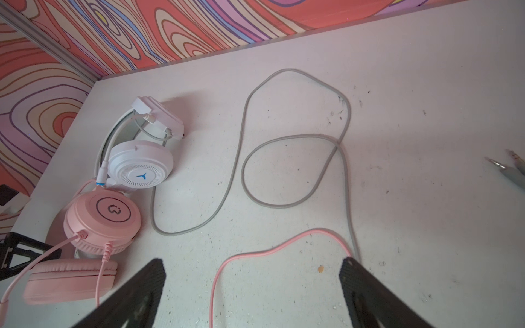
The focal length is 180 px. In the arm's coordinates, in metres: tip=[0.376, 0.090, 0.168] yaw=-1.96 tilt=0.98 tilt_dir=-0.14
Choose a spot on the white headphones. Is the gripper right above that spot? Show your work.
White headphones: pixel (139, 167)
Where the gripper would land: (294, 263)
Offset right in the picture: about -0.221 m
Offset up in the picture: about 0.131 m
Picture right, in the arm's axes = (cos(yaw), sin(yaw)) = (cos(-1.96), sin(-1.96)) = (-0.379, -0.925)
Picture up, in the arm's axes = (-sin(yaw), cos(yaw)) = (0.925, -0.379)
Move = offset right * picture right + offset up * picture up = -0.221 * (-0.379, -0.925) + 0.131 * (0.925, -0.379) = (0.205, 0.155) m
Target = tip + move = (0.376, 0.090) + (0.205, 0.155) = (0.581, 0.245) m
Length of the move = sqrt(0.205^2 + 0.155^2) = 0.257 m
Lined up (within 0.02 m)? 0.257 >= 0.02, so no
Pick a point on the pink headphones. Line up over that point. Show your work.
Pink headphones: pixel (102, 216)
Where the gripper would land: (294, 263)
Offset right in the picture: about -0.275 m
Offset up in the picture: about 0.064 m
Picture right, in the arm's axes = (cos(yaw), sin(yaw)) = (cos(-1.96), sin(-1.96)) = (-0.379, -0.925)
Picture up, in the arm's axes = (-sin(yaw), cos(yaw)) = (0.925, -0.379)
Move = offset right * picture right + offset up * picture up = -0.275 * (-0.379, -0.925) + 0.064 * (0.925, -0.379) = (0.163, 0.230) m
Target = tip + move = (0.376, 0.090) + (0.163, 0.230) = (0.539, 0.320) m
Length of the move = sqrt(0.163^2 + 0.230^2) = 0.282 m
Lined up already (within 0.02 m)? 0.282 >= 0.02, so no
